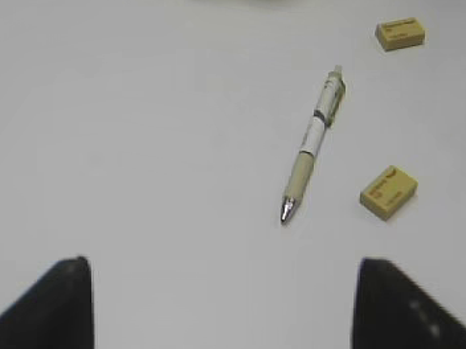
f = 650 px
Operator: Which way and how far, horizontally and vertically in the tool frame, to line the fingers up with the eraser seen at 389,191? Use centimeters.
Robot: Right by 10.5 centimeters / down by 9.8 centimeters
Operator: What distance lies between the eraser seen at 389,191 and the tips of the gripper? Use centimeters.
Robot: 29.3 centimeters
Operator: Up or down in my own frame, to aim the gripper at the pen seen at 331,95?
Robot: Down
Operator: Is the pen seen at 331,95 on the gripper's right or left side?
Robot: Right
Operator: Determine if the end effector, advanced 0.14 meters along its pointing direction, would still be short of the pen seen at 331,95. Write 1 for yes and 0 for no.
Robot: 1
